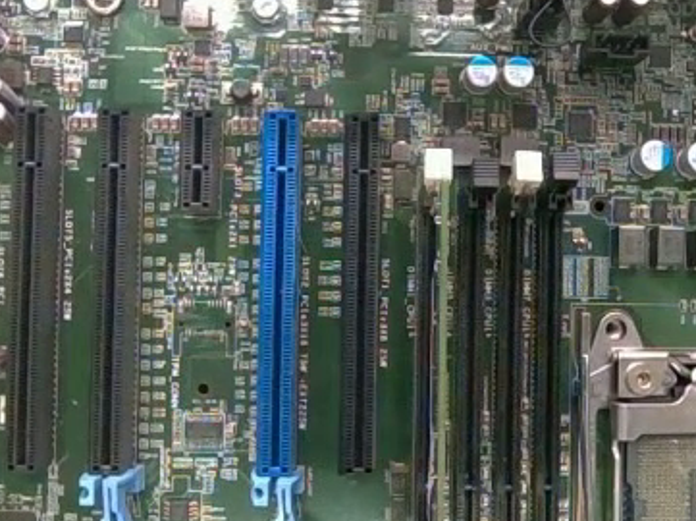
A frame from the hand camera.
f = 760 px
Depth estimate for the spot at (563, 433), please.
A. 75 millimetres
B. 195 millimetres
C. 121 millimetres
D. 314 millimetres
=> B. 195 millimetres
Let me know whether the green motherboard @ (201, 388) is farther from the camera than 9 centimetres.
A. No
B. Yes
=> B. Yes
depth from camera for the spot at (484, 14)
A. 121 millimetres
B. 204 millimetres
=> B. 204 millimetres
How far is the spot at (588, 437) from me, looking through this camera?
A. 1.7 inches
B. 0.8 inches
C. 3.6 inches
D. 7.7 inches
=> D. 7.7 inches
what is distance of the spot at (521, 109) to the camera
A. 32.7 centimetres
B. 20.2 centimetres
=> B. 20.2 centimetres
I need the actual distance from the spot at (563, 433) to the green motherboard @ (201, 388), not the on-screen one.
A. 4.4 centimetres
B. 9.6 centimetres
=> B. 9.6 centimetres
